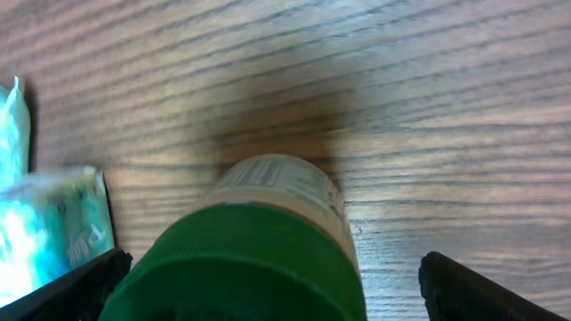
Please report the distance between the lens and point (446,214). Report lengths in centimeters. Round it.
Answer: about 14 cm
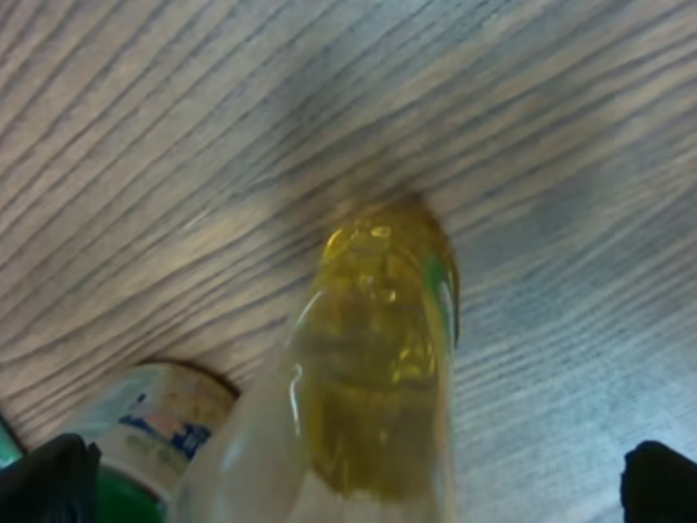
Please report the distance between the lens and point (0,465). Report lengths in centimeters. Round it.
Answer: about 24 cm
